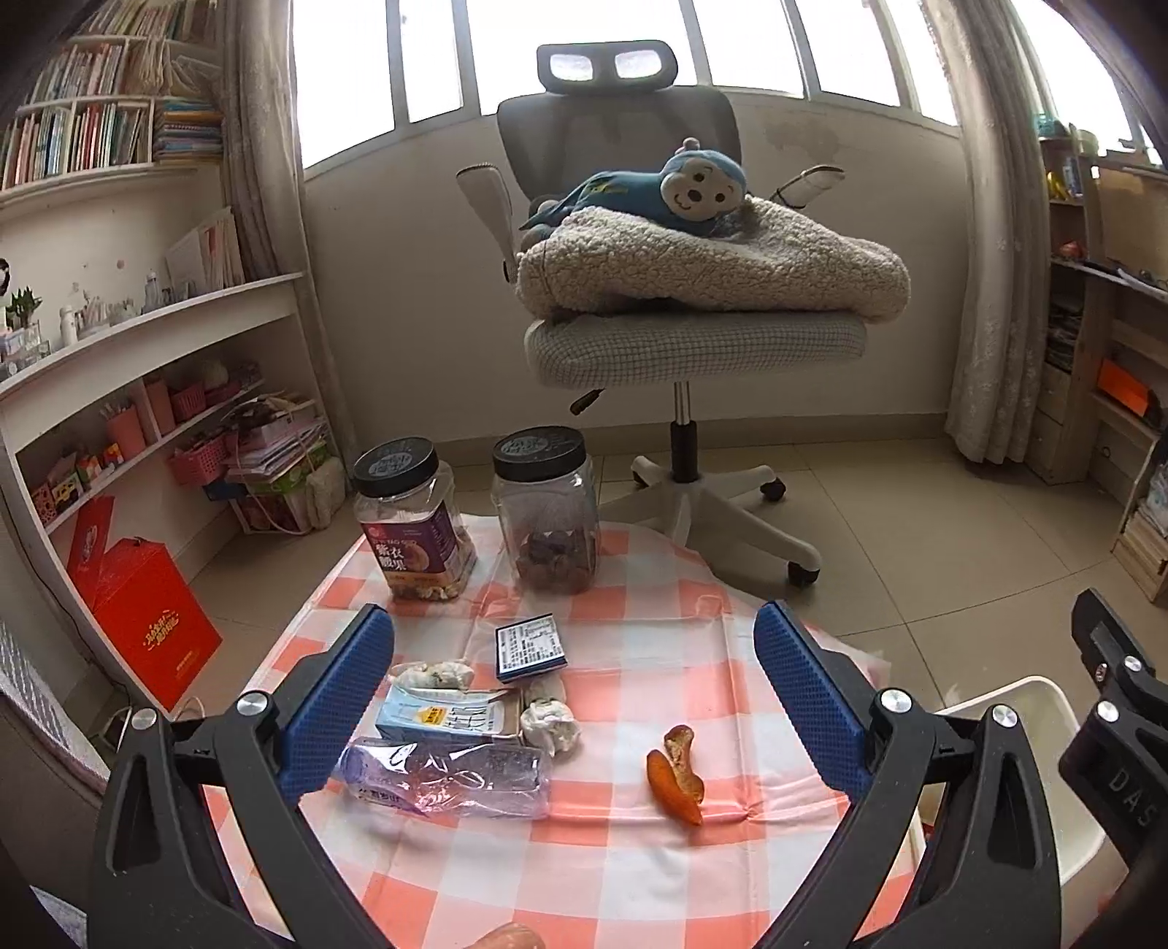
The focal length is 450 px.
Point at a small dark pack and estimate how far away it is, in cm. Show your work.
Location: (528, 645)
Endpoints: (495, 657), (560, 638)
Span in pixels = √((560 - 495)² + (657 - 638)²) = 68 px
Real span ≈ 5.7 cm
Depth = focal length × real span / span in pixels = 450 × 5.7 / 68 = 37.7 cm
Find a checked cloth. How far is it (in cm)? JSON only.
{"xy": [627, 869], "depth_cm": 21.5}
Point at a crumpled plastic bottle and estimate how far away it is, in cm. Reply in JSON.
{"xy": [445, 782], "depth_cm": 25.2}
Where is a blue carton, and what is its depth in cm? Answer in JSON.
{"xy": [449, 718], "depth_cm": 31.3}
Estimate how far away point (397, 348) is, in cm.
125.9
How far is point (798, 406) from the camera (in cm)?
123.8
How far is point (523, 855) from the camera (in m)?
0.231
